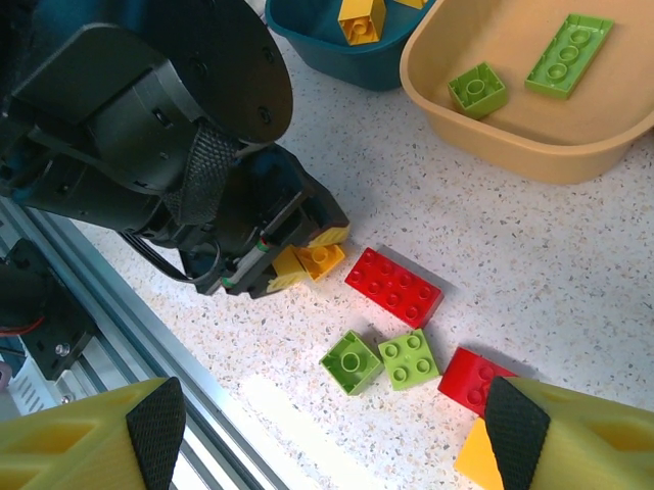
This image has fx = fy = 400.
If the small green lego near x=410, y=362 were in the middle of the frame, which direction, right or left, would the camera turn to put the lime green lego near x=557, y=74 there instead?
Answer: Right.
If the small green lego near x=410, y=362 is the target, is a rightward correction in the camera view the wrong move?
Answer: No.
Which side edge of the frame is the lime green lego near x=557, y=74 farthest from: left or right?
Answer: Left.
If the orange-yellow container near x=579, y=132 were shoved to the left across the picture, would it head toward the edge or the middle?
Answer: The middle.
